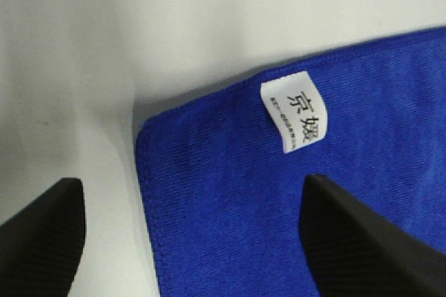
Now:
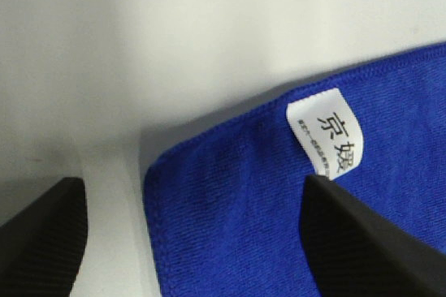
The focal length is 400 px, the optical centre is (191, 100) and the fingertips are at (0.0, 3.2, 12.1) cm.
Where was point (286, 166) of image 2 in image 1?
[260, 137]
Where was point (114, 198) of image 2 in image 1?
[111, 158]
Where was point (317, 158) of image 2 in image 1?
[284, 129]
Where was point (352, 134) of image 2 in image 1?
[317, 110]
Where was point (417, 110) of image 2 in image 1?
[381, 93]
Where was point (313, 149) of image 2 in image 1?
[282, 122]
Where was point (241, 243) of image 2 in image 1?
[221, 203]
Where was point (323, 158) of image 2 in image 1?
[290, 129]
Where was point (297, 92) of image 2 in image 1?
[269, 73]
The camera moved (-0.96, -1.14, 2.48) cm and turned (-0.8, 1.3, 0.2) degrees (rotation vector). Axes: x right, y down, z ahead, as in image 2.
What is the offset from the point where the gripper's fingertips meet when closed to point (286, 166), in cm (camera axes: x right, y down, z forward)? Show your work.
Same point in image 1: (260, 137)
Lens distortion: small
With the camera's turn undone = (260, 137) rotated by (0.8, -1.3, -0.2) degrees = (251, 131)
Shift in x = 251 - 286 = -35 px
Pixels from centre = 251 - 191 = 60 px
Depth = (focal length * move right - pixels from centre * move ahead) / shift = (400 * (-0.96) - 60 * 2.48) / (-35) = (-384 - 148.8) / (-35) = -532.8 / (-35) = 15.2 cm
Right of the camera = (x - centre x) * depth / focal length = (286 - 191) * 15.2 / 400 = 3.6 cm
Down from the camera = (y - centre y) * depth / focal length = (166 - 100) * 15.2 / 400 = 2.5 cm
From the fingertips = (right, down, depth) - fingertips = (3.6, 2.5, 15.2) - (0.0, 3.2, 12.1) = (3.6, -0.7, 3.1) cm
Is that point where the fingertips would close? no
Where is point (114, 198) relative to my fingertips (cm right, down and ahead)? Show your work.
Same point in image 1: (111, 158)
Lens distortion: small
With the camera's turn undone = (111, 158) rotated by (0.8, -1.3, -0.2) degrees = (102, 153)
Shift in y = 153 - 198 = -45 px
Pixels from centre = 153 - 100 = 53 px
Depth = (focal length * move down - pixels from centre * move ahead) / shift = (400 * (-1.14) - 53 * 2.48) / (-45) = (-456 - 131.44) / (-45) = -587.44 / (-45) = 13.1 cm
Right of the camera = (x - centre x) * depth / focal length = (114 - 191) * 13.1 / 400 = -2.5 cm
Down from the camera = (y - centre y) * depth / focal length = (198 - 100) * 13.1 / 400 = 3.2 cm
From the fingertips = (right, down, depth) - fingertips = (-2.5, 3.2, 13.1) - (0.0, 3.2, 12.1) = (-2.5, 0.0, 1.0) cm
Is that point where the fingertips would close? maybe
